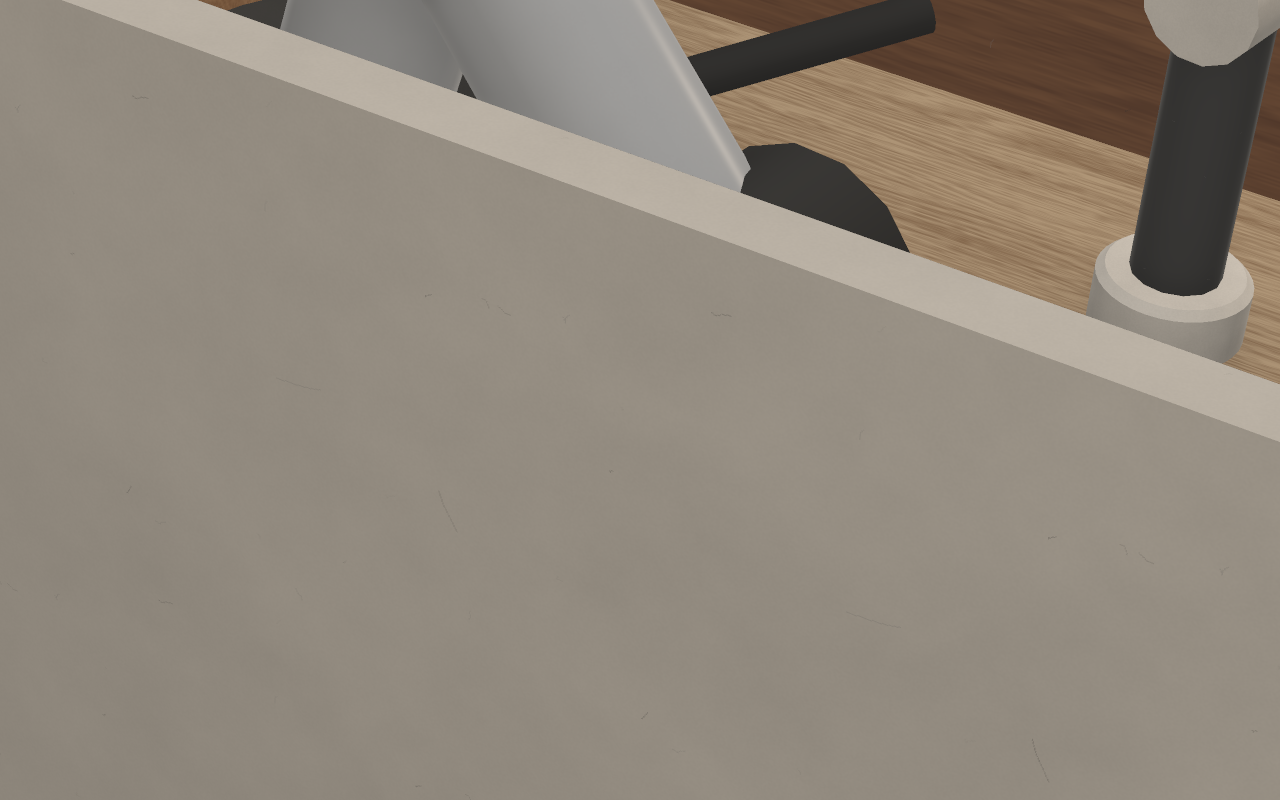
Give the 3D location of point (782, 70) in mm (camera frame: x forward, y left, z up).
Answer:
(1413, -71, 164)

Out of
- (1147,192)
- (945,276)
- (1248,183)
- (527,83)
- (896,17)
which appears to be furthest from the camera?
(1248,183)

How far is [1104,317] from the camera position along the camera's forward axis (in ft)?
4.286

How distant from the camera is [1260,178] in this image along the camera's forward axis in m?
1.774

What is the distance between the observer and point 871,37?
1418 mm

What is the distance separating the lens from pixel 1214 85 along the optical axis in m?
1.229

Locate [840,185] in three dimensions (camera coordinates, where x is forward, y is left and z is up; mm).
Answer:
(790, -56, 60)

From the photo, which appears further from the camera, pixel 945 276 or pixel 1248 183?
pixel 1248 183

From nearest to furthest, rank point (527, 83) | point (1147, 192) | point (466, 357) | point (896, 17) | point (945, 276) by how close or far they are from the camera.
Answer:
point (945, 276) < point (466, 357) < point (527, 83) < point (1147, 192) < point (896, 17)

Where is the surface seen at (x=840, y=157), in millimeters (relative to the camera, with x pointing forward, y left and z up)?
(1440, -101, 123)

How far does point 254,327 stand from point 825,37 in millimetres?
717

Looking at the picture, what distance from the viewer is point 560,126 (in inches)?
30.88

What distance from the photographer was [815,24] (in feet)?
4.647

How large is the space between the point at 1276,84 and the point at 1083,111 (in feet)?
0.433

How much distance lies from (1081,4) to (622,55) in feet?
3.417

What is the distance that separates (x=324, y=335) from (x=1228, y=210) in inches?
25.45

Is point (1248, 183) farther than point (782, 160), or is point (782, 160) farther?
point (1248, 183)

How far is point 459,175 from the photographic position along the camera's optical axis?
67.8 centimetres

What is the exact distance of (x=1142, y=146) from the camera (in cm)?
180.6

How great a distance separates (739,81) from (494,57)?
623 millimetres

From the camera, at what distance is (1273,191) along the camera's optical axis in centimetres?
177.4

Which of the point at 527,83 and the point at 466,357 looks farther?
the point at 527,83

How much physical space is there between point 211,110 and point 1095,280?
0.681 meters
